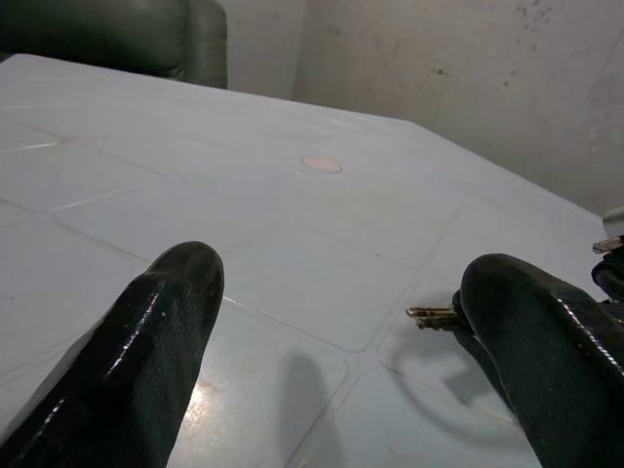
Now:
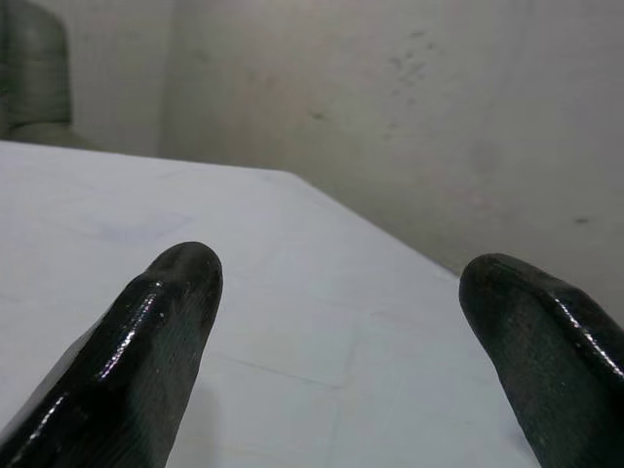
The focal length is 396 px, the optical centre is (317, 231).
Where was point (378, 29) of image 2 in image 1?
out of view
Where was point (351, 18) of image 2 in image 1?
out of view
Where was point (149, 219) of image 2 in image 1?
[306, 134]
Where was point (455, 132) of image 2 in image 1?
[581, 75]
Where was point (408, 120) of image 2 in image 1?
[530, 67]
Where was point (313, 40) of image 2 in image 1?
[439, 1]
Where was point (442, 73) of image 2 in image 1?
[571, 17]
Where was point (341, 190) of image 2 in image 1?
[459, 139]
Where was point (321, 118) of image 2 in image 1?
[442, 73]
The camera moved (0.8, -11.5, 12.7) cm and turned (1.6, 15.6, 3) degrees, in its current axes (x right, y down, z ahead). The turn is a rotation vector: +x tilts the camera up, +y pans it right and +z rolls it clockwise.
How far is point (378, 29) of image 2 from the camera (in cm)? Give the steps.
Match in image 1: out of view, so can't triangulate
Depth ≈ 82.0 cm
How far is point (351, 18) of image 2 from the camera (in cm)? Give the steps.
Match in image 1: out of view, so can't triangulate
Depth ≈ 85.5 cm
